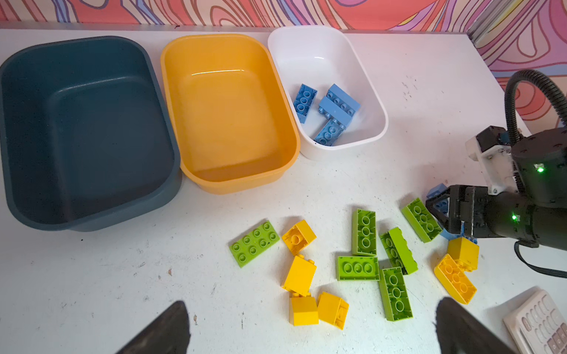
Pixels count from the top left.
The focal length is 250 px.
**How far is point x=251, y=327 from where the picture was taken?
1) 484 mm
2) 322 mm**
2)

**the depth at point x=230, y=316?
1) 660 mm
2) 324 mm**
2)

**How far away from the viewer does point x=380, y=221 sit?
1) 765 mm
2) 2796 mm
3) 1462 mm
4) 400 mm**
4)

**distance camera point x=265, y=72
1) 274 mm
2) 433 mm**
2)

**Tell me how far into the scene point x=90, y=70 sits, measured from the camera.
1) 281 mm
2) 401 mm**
2)

